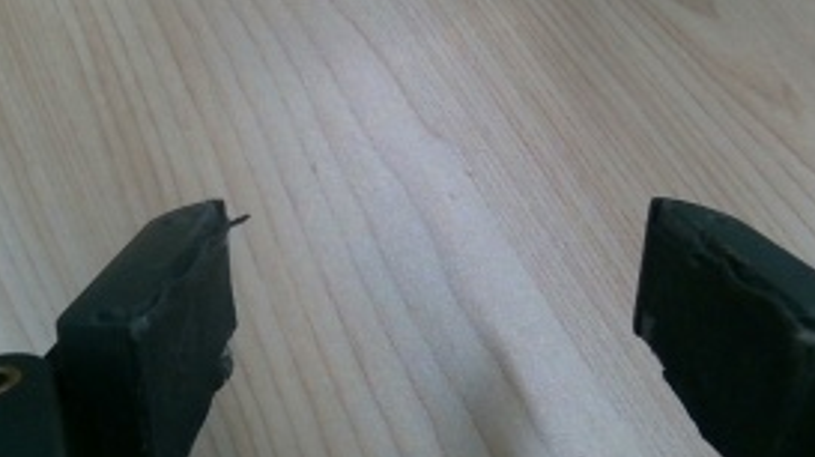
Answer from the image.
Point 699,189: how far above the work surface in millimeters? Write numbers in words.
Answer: Zero millimetres.
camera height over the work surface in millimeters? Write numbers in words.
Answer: One hundred fifty-six millimetres.
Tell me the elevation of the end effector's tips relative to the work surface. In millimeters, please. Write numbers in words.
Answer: Fifty millimetres.
